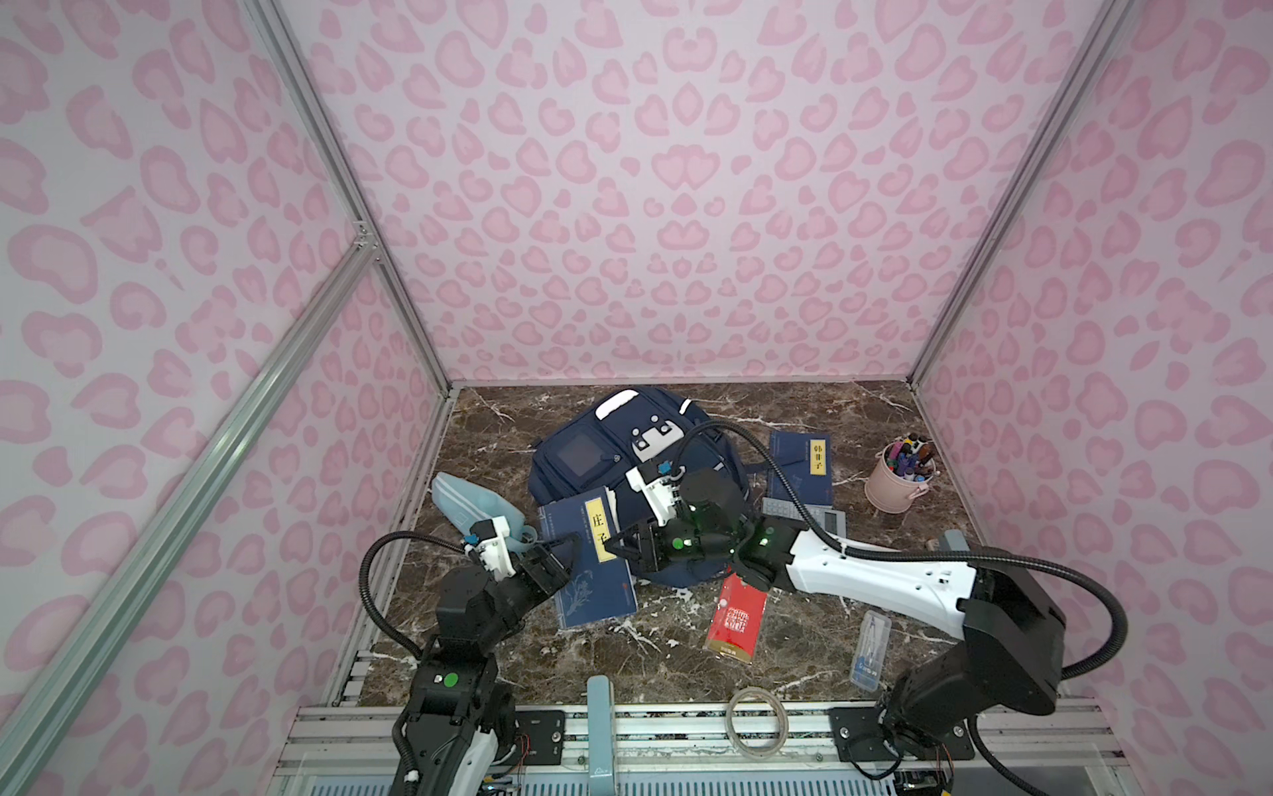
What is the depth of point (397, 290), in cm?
102.8
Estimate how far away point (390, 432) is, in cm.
106.4
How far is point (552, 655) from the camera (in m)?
0.830
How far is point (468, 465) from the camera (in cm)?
108.1
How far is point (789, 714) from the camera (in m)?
0.778
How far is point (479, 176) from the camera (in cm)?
89.5
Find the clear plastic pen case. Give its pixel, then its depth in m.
(869, 658), 0.807 m
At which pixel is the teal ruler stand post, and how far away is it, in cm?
(601, 691), 74.0 cm
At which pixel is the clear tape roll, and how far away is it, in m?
(785, 722), 0.742 m
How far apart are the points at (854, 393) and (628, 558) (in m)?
0.778
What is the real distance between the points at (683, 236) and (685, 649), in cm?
76.7
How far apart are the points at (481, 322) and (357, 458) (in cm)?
39.2
